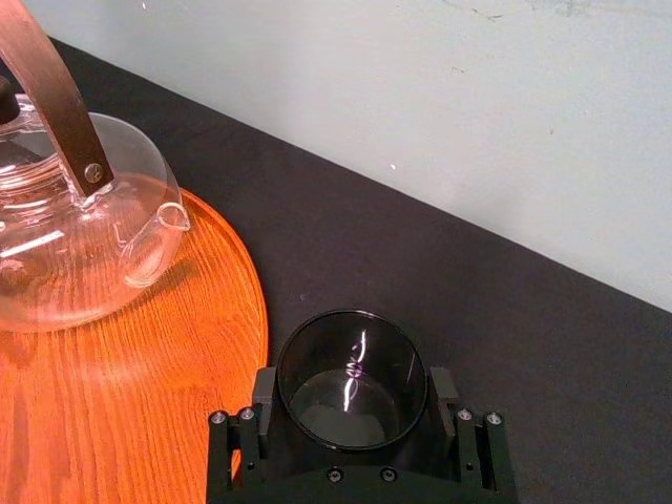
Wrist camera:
(1) Find which of the point at (618,158) and the point at (576,285) lies farther from the camera. Answer in JSON.
Solution: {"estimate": "point at (576,285)"}
(2) Please tell me the depth of the point at (625,68) as seen from the camera. Report lengths in m. Answer in JSON.
Solution: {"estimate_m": 0.220}
(3) Which of the point at (497,164) or the point at (182,87) is the shorter distance from the camera? Answer in JSON.
Solution: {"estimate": "point at (497,164)"}
(4) i need the depth for the point at (510,112)
Report lengths in m. Answer in JSON.
Solution: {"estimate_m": 0.267}
(5) If I'm looking through this camera, how far away is the point at (184,284), in m? Answer in JSON.
Solution: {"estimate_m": 0.271}
